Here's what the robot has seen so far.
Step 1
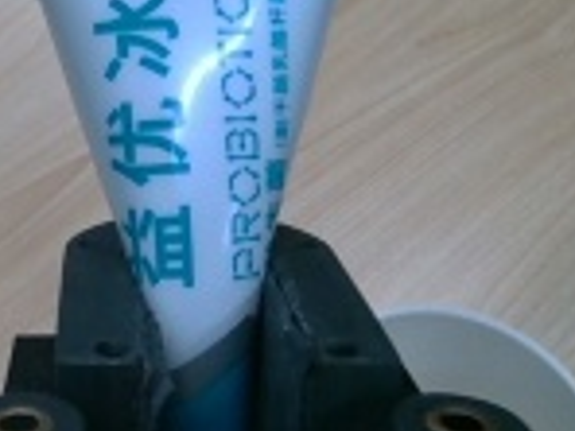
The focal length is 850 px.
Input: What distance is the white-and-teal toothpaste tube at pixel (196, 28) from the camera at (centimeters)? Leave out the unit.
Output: 8.0
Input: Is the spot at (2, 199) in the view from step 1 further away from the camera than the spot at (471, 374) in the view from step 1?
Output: Yes
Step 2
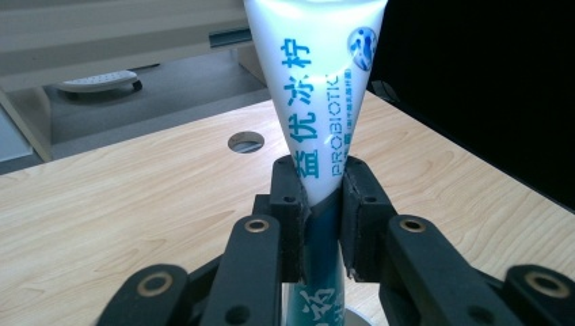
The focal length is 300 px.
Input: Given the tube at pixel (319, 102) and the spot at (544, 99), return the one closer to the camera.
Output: tube at pixel (319, 102)
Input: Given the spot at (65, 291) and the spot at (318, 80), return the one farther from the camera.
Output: spot at (65, 291)
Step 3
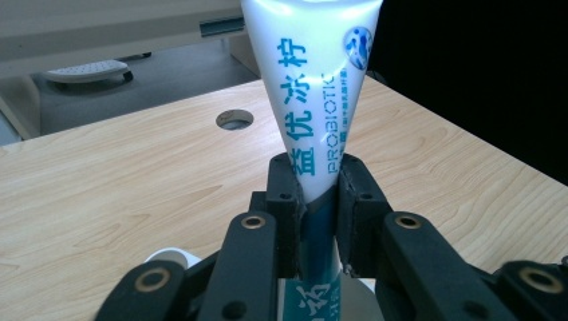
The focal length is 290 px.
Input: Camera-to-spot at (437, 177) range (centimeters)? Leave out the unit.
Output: 31.0
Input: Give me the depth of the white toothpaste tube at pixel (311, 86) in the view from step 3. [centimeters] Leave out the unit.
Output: 7.8
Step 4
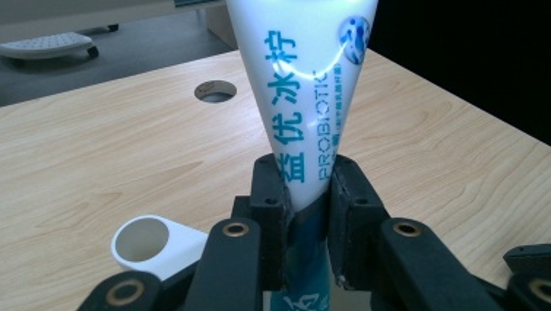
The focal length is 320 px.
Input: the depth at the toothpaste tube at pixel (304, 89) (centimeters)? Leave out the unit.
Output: 8.0
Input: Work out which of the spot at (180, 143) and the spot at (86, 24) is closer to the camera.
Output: spot at (180, 143)
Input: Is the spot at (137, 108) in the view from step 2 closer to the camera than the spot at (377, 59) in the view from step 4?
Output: No
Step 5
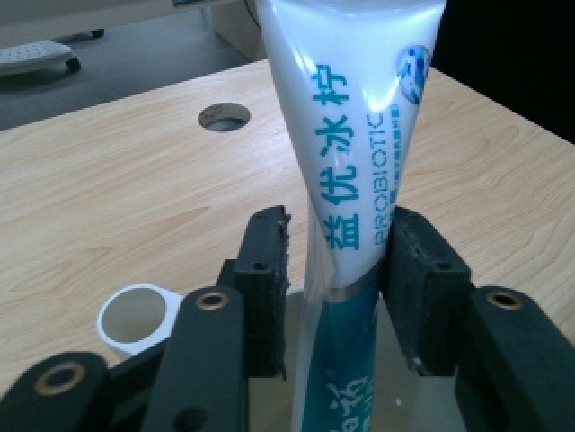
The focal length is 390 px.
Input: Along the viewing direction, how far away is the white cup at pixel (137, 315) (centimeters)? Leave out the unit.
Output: 13.0
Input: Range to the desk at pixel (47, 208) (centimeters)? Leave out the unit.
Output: 28.9
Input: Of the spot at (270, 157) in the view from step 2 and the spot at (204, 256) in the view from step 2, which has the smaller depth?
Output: spot at (204, 256) in the view from step 2
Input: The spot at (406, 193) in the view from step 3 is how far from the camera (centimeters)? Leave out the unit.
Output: 29.3
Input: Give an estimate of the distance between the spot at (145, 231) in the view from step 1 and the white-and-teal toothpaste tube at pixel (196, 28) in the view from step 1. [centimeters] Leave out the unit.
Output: 2.1
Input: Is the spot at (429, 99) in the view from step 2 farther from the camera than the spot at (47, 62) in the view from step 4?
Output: No
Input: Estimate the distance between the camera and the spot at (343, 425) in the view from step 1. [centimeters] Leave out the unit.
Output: 8.0
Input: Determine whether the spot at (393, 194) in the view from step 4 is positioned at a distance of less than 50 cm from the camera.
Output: Yes
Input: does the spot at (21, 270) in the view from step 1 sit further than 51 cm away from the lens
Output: No
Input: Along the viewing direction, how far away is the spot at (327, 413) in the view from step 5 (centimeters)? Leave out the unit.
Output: 9.5
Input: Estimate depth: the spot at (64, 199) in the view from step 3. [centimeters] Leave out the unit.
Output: 27.8
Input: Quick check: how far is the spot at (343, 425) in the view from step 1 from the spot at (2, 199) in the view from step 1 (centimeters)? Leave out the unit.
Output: 28.8
